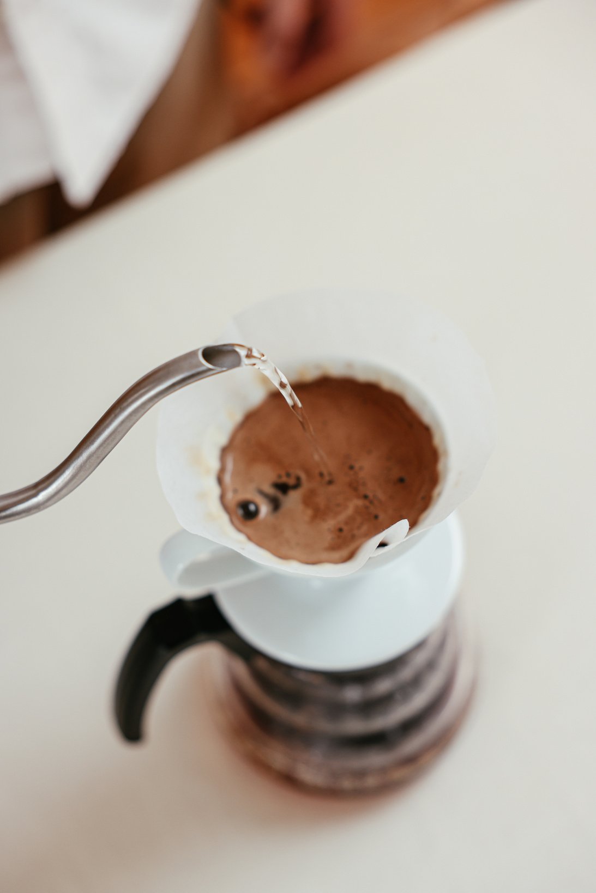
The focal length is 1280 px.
[request] Measured side to side, is the white paper filter at column 336, row 350 larger than 8 inches? (yes/no)
[reply] no
[request] Is the breadth of the dark coffee foam at column 339, row 490 smaller than 7 inches? (yes/no)
[reply] yes
[request] Give me the direct distance from the black plastic handle at column 163, row 648 to the white paper filter at column 336, row 350. A rough figure will do.
[reply] 6 inches
